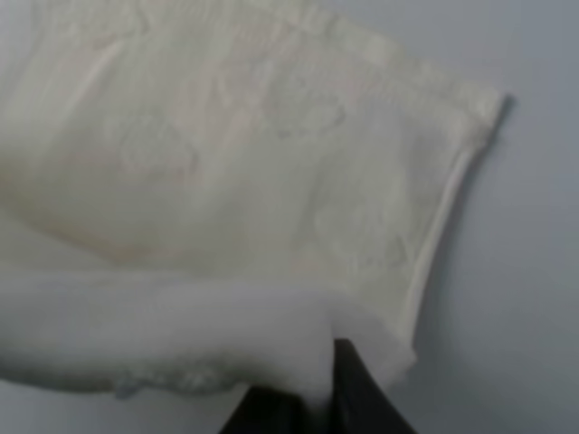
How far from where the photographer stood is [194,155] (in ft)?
0.705

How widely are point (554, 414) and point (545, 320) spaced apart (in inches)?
1.35

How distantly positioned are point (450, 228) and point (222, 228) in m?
0.090

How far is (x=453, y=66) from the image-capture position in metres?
0.229

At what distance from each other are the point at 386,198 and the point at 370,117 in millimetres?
34

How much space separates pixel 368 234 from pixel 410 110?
0.182 feet

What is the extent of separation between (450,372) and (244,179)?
10.7 cm

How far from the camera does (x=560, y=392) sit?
0.674ft

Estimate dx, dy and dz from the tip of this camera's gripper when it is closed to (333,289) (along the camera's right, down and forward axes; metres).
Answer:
(0.012, -0.005, 0.085)

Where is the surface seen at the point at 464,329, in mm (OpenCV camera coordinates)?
(67, 41, 208)

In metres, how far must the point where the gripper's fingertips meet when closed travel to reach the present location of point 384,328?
0.089

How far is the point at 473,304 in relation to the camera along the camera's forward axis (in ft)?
0.691

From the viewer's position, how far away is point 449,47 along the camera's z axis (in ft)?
0.757

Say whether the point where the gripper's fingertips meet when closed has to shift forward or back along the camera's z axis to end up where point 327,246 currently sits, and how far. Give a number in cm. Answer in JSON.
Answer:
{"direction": "forward", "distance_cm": 9.0}

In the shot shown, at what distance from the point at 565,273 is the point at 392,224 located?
0.070 m

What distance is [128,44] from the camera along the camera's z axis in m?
0.223

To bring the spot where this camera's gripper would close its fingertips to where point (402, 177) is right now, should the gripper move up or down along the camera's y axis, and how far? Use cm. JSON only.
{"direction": "up", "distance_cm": 4.8}

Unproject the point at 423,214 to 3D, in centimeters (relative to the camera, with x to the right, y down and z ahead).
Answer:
(5.3, -0.3, 21.5)

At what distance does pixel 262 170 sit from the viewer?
0.705 ft

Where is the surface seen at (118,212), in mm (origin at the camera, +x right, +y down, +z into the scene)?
(-65, -3, 210)

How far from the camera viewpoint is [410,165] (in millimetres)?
219

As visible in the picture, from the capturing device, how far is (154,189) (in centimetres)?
21.2
